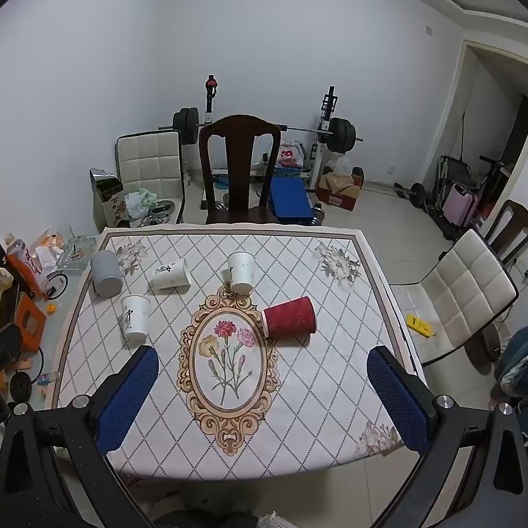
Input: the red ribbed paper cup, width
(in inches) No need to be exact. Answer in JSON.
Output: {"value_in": 3}
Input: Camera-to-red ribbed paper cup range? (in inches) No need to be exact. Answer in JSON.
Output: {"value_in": 20}
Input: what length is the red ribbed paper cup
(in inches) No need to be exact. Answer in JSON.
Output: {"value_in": 4}
